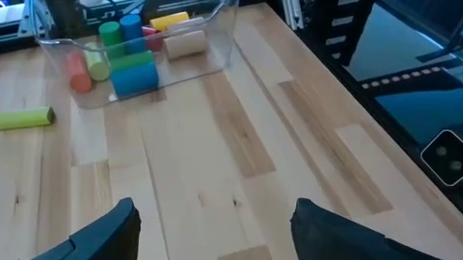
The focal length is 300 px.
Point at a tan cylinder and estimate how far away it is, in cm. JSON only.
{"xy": [185, 44], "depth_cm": 41.6}
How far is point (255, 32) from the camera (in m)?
0.50
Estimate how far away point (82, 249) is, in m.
0.07
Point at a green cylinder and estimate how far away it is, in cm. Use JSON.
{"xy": [35, 117], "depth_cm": 39.3}
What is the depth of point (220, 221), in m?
0.29
